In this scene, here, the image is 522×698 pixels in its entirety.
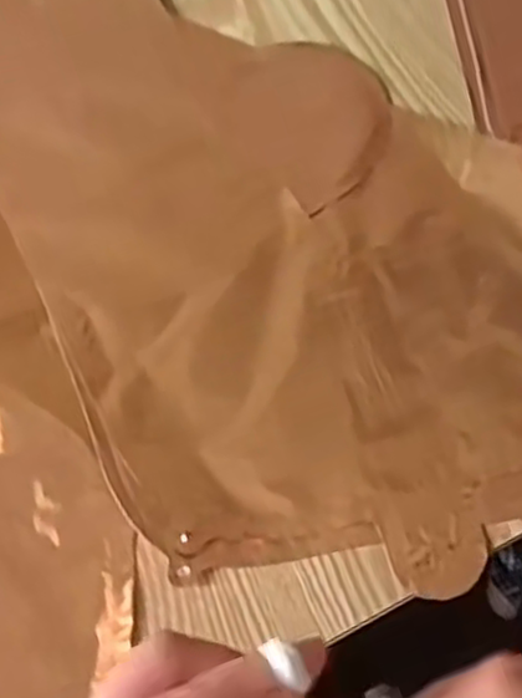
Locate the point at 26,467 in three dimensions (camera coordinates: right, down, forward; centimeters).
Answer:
(-10.1, 5.2, 37.8)

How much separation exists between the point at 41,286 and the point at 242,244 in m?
0.097

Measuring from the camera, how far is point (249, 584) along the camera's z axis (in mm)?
347

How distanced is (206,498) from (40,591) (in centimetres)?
7.8

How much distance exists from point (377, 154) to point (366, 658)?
0.414 meters

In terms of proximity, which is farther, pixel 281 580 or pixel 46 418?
pixel 46 418

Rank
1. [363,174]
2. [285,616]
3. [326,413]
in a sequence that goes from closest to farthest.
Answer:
[285,616], [326,413], [363,174]

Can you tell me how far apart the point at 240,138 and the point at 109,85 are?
7.7cm

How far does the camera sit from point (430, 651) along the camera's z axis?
0.645m

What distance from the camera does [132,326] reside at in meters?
0.402

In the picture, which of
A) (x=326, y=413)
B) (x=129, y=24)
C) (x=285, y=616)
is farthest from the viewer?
(x=129, y=24)

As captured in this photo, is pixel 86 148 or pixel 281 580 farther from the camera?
pixel 86 148

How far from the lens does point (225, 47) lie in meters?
0.466

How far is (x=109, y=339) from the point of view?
40.0 centimetres

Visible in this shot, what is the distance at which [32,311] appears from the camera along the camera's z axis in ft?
1.347

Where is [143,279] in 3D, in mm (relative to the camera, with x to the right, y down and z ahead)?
(-55, -33, 414)

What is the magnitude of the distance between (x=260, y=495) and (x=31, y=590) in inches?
4.00

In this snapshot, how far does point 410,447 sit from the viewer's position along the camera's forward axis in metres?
0.363

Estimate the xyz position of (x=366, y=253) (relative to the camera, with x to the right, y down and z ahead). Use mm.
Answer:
(51, -46, 405)

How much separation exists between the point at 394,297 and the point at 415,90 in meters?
0.124

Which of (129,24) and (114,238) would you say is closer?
(114,238)

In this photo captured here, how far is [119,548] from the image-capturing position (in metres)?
0.360

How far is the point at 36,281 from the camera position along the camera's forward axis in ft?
1.367
